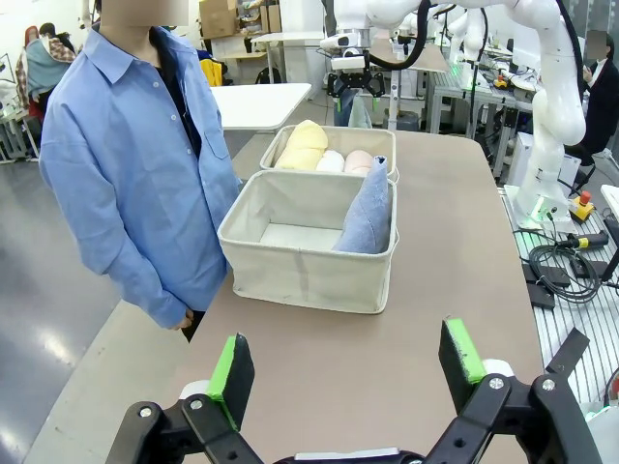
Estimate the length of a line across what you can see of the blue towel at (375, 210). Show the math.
Physical size ≈ 7.1 cm
Edges: (353, 202), (390, 216)
Apparent size = √((390 - 353)² + (216 - 202)²) = 40 px
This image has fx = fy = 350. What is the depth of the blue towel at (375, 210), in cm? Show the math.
Distance from the camera = focal length · physical size / apparent size = 350 · 7.1 / 40 = 62.1 cm
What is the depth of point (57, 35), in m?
2.584
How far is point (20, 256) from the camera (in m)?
2.107
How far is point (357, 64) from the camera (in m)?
0.711
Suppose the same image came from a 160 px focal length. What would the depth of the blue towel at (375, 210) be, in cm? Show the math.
Distance from the camera = focal length · physical size / apparent size = 160 · 7.1 / 40 = 28.4 cm
